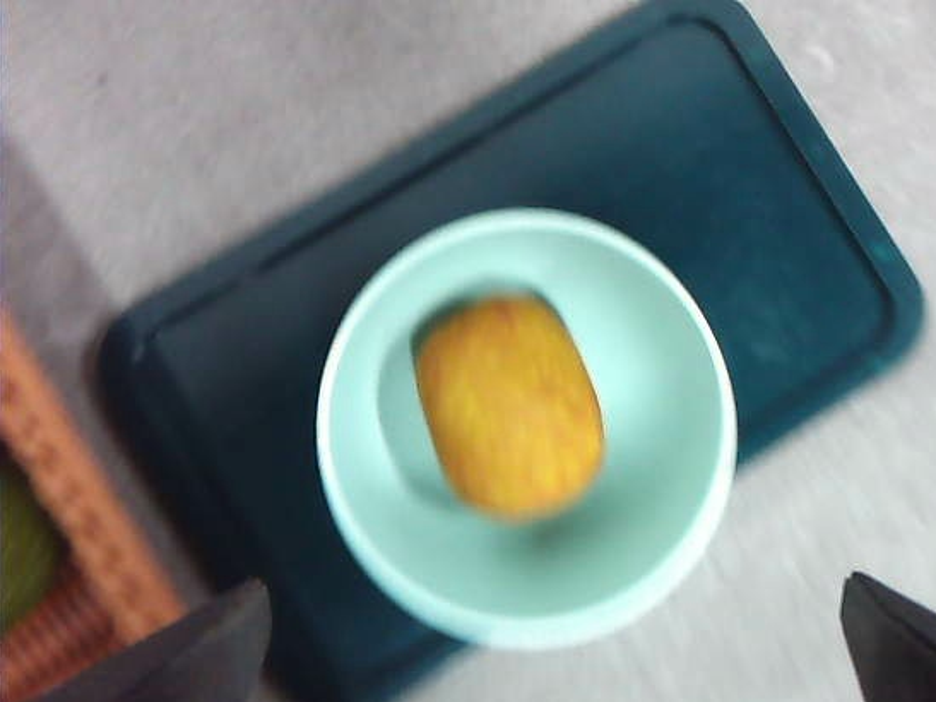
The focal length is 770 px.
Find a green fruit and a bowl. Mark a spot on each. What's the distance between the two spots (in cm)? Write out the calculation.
Green fruit: at (29, 548), depth ≈ 22.5 cm
Bowl: at (567, 577), depth ≈ 24.4 cm
Gap across the image ≈ 15.6 cm
Depth gap = 24.4 − 22.5 = 1.9 cm
Total distance = √(gap across the image² + depth gap²) = √(15.6² + 1.9²) = 15.7 cm
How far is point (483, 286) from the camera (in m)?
0.253
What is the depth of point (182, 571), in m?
0.267
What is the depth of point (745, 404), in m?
0.287
